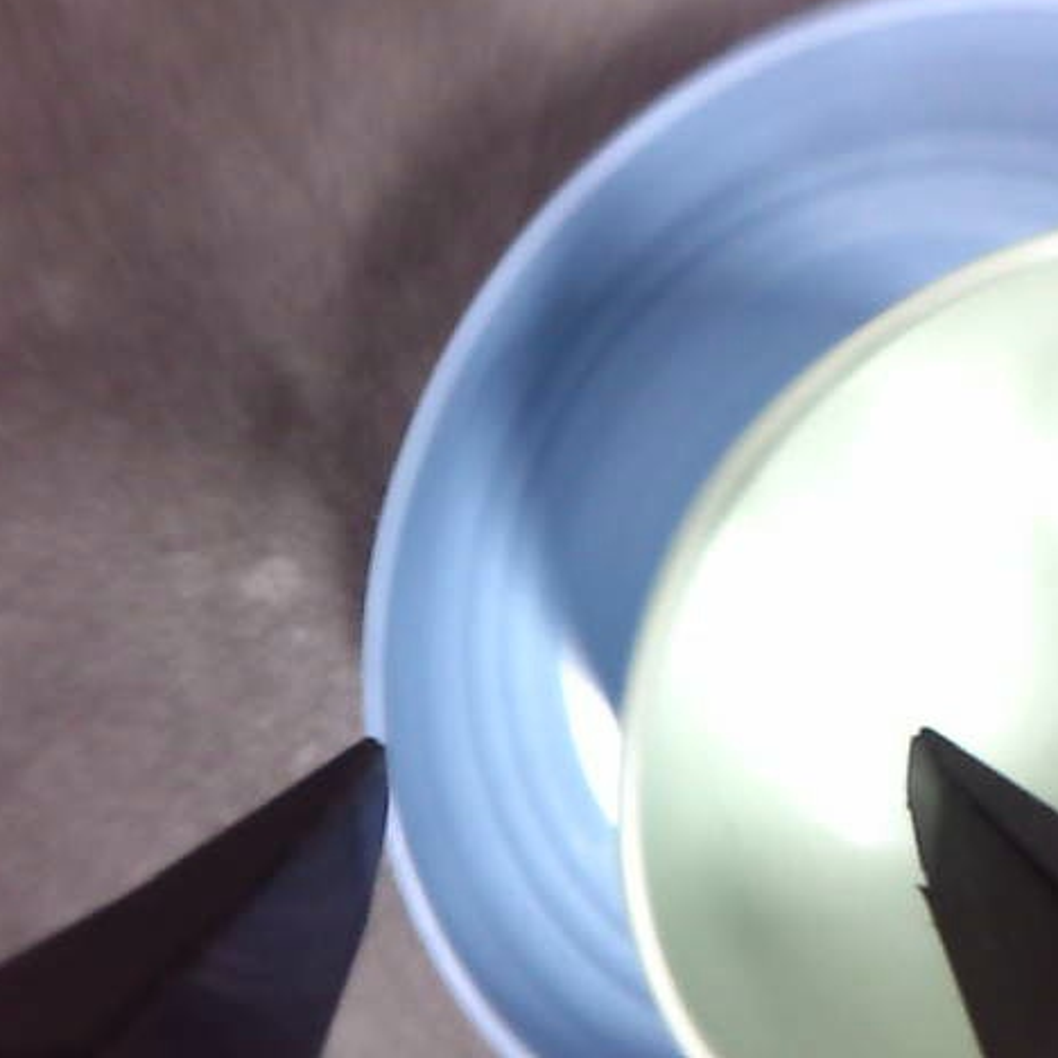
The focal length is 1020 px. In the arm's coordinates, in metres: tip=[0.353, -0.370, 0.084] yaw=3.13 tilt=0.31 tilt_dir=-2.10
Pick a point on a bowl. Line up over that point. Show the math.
Bowl: at (1045, 652)
Where the gripper would land: (650, 744)
Gap right in the image ~ 0.083 m
Gap up in the image ~ -0.003 m
Image right, in the arm's axes = (cos(yaw), sin(yaw)) = (cos(3.13), sin(3.13)) = (-1.000, 0.012)
Image up, in the arm's axes = (-sin(yaw), cos(yaw)) = (-0.012, -1.000)
Move = gap right * image right + gap up * image up = 0.083 * (-1.000, 0.012) + (-0.003) * (-0.012, -1.000) = (-0.083, 0.004) m
New position = tip + move = (0.353, -0.370) + (-0.083, 0.004) = (0.270, -0.366) m
Length of the move = sqrt((-0.083)**2 + 0.004**2) = 0.083 m
Lined up already (within 0.02 m)? 0.083 >= 0.02, so no
